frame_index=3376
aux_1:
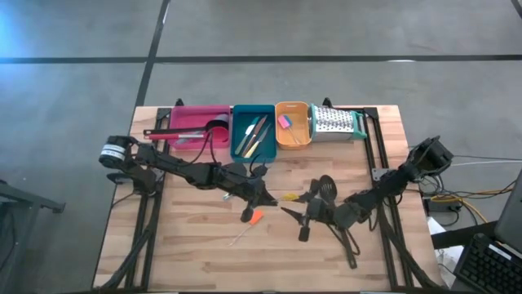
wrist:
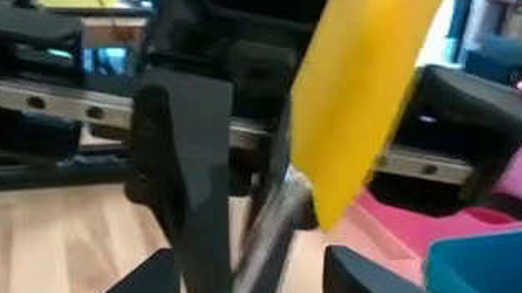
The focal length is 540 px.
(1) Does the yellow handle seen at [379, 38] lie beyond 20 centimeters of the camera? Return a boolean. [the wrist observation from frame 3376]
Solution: False
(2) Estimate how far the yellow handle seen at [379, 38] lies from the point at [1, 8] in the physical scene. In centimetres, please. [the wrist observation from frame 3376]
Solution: I get 14.3 centimeters.
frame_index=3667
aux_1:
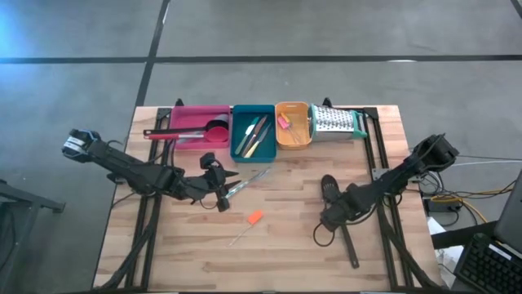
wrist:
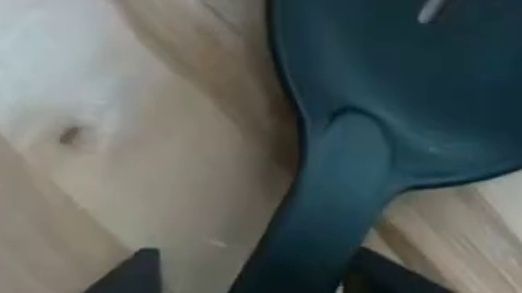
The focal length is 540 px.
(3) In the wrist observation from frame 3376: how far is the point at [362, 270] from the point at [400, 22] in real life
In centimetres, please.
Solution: My estimate is 4.5 centimeters.
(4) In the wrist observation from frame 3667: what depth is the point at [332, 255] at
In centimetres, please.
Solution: Depth: 9.9 centimeters.
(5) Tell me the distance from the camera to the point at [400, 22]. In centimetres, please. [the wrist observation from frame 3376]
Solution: The depth is 6.9 centimeters.
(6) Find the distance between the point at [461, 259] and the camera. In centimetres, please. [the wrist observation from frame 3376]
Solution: Approximately 41.4 centimeters.
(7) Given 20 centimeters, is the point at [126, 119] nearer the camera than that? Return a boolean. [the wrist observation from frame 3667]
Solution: True
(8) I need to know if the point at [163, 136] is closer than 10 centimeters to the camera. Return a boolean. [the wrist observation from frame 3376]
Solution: False
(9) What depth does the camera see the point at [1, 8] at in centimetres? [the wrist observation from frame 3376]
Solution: Roughly 17.0 centimeters from the viewpoint.
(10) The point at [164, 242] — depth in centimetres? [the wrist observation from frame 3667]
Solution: Its depth is about 10.3 centimeters.
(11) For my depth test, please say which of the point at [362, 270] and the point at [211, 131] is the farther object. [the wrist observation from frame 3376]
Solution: That would be the point at [211, 131].
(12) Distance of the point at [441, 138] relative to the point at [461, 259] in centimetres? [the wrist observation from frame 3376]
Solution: About 24.6 centimeters apart.
